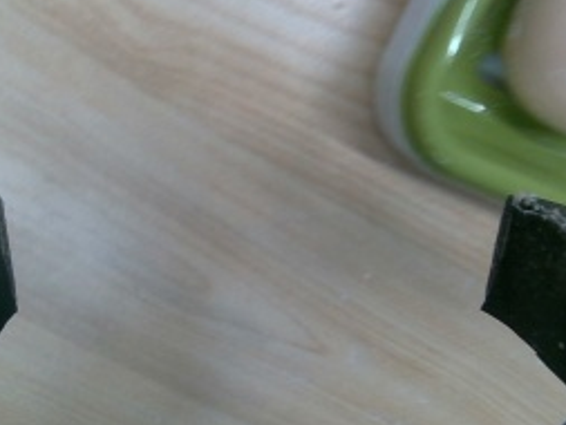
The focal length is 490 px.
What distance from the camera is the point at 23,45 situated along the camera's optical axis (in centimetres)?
13.4

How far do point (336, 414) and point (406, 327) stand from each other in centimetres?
4.4

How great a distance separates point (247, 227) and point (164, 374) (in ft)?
0.22

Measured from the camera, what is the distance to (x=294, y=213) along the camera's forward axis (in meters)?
0.16

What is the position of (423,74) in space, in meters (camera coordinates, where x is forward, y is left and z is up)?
(0.115, -0.032, 0.032)

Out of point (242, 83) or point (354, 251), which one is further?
point (354, 251)

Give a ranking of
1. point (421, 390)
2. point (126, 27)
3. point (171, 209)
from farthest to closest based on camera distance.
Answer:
point (421, 390), point (171, 209), point (126, 27)

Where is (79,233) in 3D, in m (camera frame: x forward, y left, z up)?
(0.155, 0.068, -0.007)

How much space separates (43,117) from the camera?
0.14 m

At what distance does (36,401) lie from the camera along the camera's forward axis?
17.6 centimetres

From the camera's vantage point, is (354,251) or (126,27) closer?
(126,27)

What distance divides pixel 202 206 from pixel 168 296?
1.38 inches

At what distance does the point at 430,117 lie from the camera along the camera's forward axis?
118 millimetres

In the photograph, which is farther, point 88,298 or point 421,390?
point 421,390

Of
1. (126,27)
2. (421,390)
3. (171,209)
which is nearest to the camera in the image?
(126,27)

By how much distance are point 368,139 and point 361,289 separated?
0.05m

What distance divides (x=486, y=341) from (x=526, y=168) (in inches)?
3.02

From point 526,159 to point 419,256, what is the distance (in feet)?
0.15

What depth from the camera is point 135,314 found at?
16.7 cm

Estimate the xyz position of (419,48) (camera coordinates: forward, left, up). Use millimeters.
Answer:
(115, -31, 38)

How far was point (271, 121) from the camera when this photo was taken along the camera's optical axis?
0.491ft

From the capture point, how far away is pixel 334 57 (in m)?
0.14

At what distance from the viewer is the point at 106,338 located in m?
0.17
